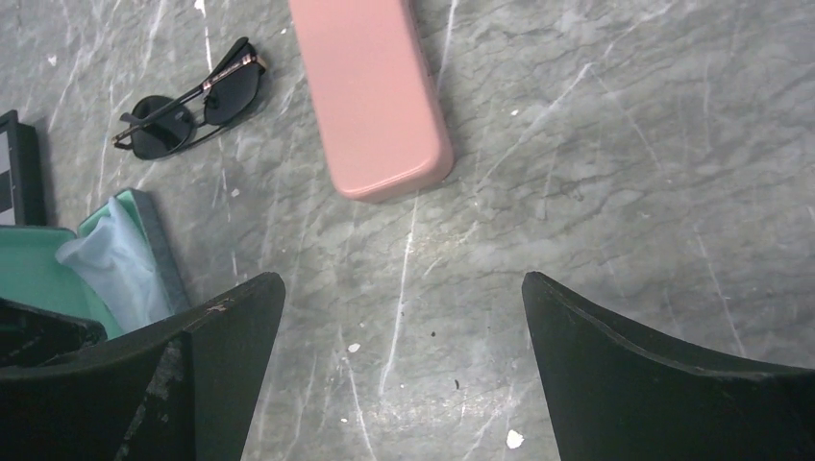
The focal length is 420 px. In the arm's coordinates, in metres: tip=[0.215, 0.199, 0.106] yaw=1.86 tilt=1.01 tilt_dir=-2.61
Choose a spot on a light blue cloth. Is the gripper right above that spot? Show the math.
Light blue cloth: at (109, 256)
Going straight down, the gripper lands at: (469, 275)
Error right in the picture ≈ -0.279 m
Error up in the picture ≈ 0.013 m
Picture right, in the arm's axes = (cos(yaw), sin(yaw)) = (cos(1.86), sin(1.86)) = (-0.285, 0.958)
Picture up, in the arm's axes = (-sin(yaw), cos(yaw)) = (-0.958, -0.285)
Move = error right × picture right + error up × picture up = -0.279 × (-0.285, 0.958) + 0.013 × (-0.958, -0.285) = (0.067, -0.271) m
New position = tip + move = (0.215, 0.199) + (0.067, -0.271) = (0.282, -0.072) m
Length of the move = √(0.067² + (-0.271)²) = 0.279 m
Lined up (within 0.02 m)? 0.279 ≥ 0.02, so no
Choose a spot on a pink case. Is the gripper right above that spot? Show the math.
Pink case: at (381, 120)
Going straight down, the gripper lands at: (469, 275)
Error right in the picture ≈ -0.040 m
Error up in the picture ≈ 0.086 m
Picture right, in the arm's axes = (cos(yaw), sin(yaw)) = (cos(1.86), sin(1.86)) = (-0.285, 0.958)
Picture up, in the arm's axes = (-sin(yaw), cos(yaw)) = (-0.958, -0.285)
Move = error right × picture right + error up × picture up = -0.040 × (-0.285, 0.958) + 0.086 × (-0.958, -0.285) = (-0.071, -0.063) m
New position = tip + move = (0.215, 0.199) + (-0.071, -0.063) = (0.144, 0.136) m
Length of the move = √((-0.071)² + (-0.063)²) = 0.095 m
Lined up (within 0.02 m)? 0.095 ≥ 0.02, so no
